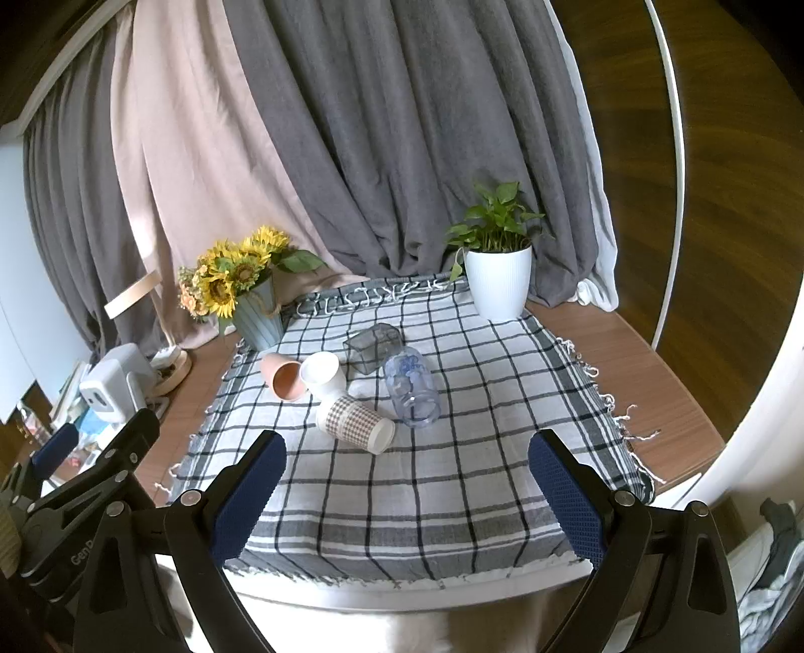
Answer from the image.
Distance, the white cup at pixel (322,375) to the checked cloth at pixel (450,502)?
26.9 cm
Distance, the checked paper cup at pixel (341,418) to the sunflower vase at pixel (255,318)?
38.0 cm
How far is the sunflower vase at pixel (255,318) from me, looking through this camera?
63.0 cm
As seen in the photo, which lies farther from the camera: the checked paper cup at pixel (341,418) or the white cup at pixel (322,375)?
The white cup
